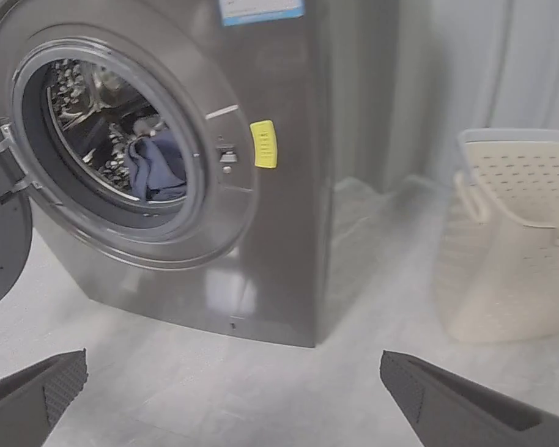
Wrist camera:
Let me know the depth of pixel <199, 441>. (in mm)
521
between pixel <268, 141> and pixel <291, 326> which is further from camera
pixel <291, 326>
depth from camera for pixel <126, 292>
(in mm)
645
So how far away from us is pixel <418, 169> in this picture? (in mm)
971
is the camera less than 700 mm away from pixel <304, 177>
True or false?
True.
